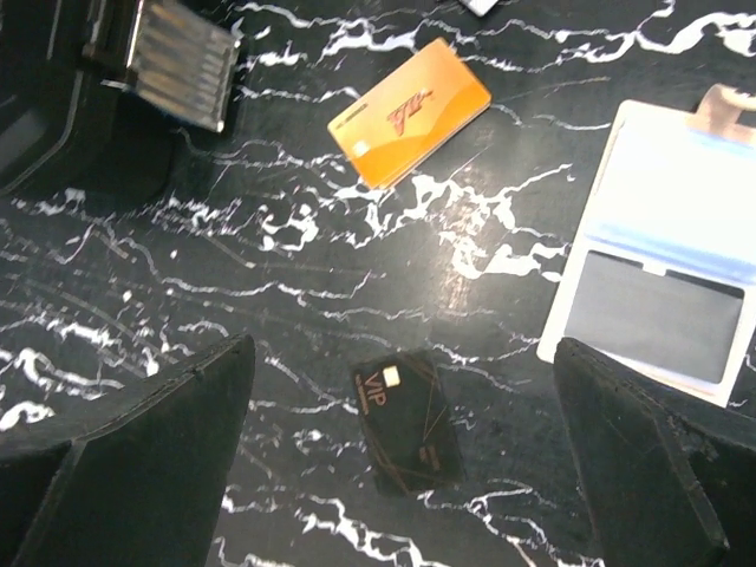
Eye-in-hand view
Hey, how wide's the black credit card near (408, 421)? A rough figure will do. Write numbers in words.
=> Six centimetres
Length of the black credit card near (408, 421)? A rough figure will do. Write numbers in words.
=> Nine centimetres
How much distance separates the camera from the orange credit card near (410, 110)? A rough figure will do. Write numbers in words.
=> Thirty-two centimetres
